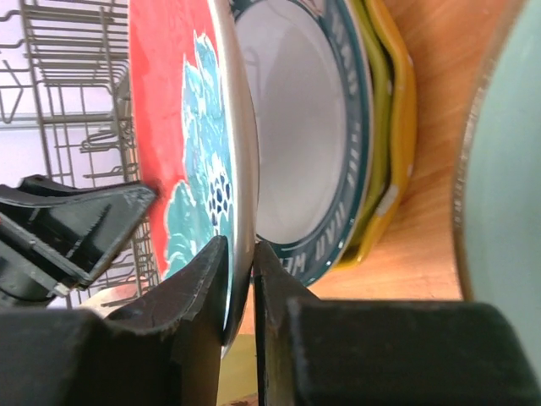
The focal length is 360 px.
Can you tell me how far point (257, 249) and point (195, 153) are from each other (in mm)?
94

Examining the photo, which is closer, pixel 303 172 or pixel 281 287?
pixel 281 287

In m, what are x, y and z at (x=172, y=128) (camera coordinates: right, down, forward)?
(-0.062, -0.046, 0.223)

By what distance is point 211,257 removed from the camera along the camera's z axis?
0.116 metres

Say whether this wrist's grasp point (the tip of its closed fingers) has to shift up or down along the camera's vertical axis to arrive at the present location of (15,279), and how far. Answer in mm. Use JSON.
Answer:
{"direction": "down", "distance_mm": 41}

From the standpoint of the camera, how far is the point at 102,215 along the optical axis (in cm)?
26.1

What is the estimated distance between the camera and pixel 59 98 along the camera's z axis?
80.5 centimetres

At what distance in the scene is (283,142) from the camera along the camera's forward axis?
22.6 centimetres

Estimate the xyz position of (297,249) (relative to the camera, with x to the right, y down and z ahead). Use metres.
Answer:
(0.015, 0.027, 0.213)

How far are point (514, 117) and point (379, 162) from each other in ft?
0.292

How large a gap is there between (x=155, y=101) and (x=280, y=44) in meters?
0.088

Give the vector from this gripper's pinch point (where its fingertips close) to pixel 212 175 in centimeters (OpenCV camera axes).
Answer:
(-1.6, -3.1, 3.1)

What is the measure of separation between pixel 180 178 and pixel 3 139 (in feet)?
2.750

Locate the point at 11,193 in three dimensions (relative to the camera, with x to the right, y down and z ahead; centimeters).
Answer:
(-19.0, -0.7, 25.4)

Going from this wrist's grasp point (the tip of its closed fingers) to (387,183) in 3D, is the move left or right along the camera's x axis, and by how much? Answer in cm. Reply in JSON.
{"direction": "right", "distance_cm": 6.5}

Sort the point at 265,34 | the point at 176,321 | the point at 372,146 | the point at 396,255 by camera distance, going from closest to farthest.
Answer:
the point at 176,321 → the point at 372,146 → the point at 396,255 → the point at 265,34

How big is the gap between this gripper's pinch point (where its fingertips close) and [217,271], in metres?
0.039

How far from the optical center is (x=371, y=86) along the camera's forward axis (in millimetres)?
153

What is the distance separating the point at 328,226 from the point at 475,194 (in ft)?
0.354

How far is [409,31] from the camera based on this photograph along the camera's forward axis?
173mm

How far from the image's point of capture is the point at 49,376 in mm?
30

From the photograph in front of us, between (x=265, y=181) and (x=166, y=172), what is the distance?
0.067 metres

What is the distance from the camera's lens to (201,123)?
18.3 cm

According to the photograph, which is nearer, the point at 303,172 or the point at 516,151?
the point at 516,151

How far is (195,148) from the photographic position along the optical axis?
19.7 cm

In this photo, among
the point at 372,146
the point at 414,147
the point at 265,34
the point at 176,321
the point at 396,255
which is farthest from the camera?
the point at 265,34

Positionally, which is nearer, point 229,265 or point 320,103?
point 229,265
